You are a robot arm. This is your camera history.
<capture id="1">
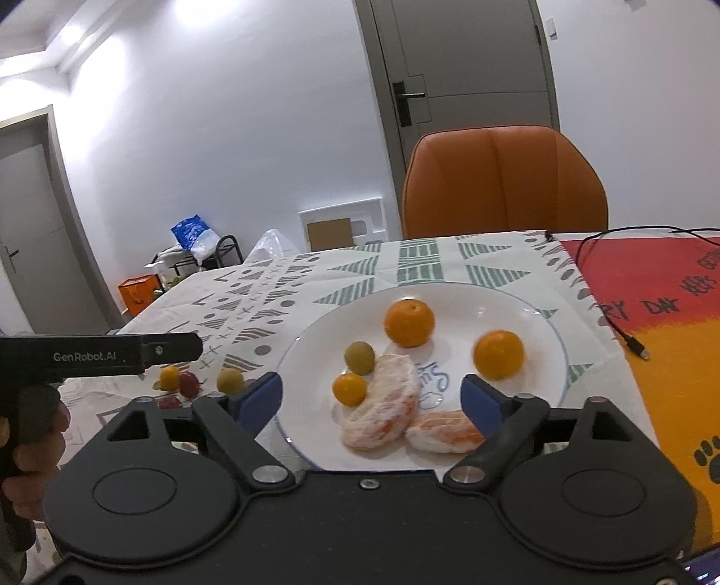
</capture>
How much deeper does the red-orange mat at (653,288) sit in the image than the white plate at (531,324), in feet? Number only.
0.2
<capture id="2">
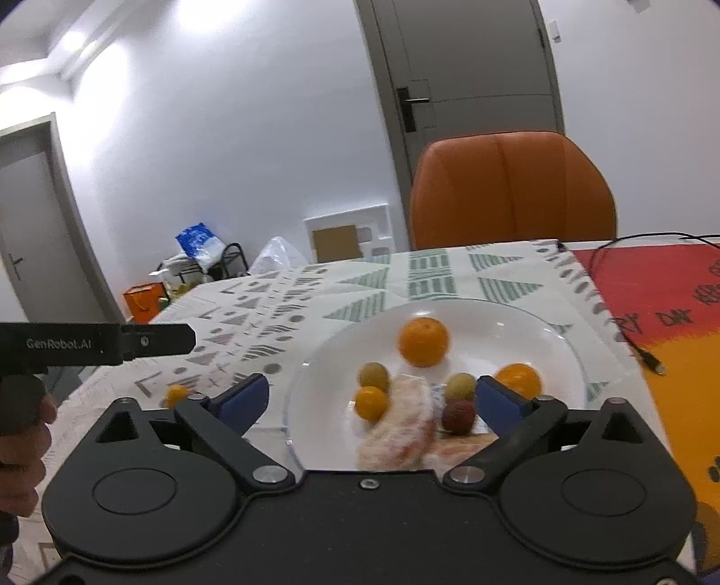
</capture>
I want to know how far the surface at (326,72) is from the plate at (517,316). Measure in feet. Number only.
5.4
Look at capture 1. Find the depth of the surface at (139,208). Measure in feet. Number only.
6.4
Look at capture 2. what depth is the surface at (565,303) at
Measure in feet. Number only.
1.0
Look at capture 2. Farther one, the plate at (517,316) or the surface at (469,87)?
surface at (469,87)
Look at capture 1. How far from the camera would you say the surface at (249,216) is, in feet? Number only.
6.1
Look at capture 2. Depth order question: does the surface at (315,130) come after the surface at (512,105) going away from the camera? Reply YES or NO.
YES
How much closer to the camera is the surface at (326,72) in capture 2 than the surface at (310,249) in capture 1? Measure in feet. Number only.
1.4
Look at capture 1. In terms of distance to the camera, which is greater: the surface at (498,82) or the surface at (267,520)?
surface at (498,82)
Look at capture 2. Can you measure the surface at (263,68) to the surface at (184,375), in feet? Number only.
5.6
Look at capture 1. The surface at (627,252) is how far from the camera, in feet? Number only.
1.2
